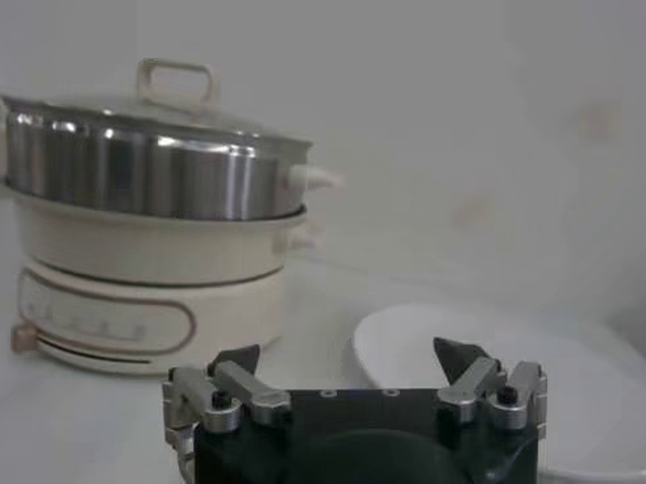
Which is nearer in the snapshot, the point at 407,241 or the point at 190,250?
the point at 190,250

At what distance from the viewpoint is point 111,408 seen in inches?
13.57

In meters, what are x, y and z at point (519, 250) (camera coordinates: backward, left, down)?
(-0.742, -0.338, 0.015)

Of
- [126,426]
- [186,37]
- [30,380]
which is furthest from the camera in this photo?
[186,37]

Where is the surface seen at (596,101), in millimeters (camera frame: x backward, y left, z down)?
(-675, -431, -221)

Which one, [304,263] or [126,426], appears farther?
[304,263]

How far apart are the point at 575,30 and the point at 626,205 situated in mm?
289

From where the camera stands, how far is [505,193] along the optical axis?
728mm

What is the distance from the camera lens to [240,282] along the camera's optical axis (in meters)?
0.399

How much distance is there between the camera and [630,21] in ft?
2.121

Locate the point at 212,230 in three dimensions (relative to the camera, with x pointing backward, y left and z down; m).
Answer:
(-0.359, 0.091, -0.009)

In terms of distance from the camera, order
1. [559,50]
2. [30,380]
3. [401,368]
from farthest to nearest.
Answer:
[559,50], [401,368], [30,380]

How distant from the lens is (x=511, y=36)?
2.233 ft

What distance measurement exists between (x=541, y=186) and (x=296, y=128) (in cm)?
43.7

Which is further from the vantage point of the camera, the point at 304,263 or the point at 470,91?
the point at 304,263

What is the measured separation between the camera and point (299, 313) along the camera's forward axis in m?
0.575

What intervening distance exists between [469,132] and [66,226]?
23.96 inches

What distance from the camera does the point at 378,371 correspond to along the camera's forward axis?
0.424 m

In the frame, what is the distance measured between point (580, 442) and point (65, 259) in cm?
46.9

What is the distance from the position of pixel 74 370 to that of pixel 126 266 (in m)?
0.122

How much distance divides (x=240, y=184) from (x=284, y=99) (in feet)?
1.573

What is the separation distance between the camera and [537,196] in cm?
71.9

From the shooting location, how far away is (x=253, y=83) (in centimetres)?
81.0
